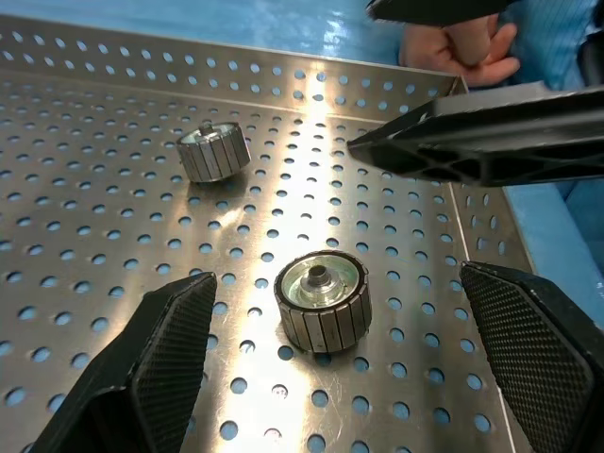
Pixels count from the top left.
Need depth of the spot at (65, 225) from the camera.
6.4 inches
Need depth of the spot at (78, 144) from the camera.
7.9 inches
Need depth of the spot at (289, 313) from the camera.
4.8 inches
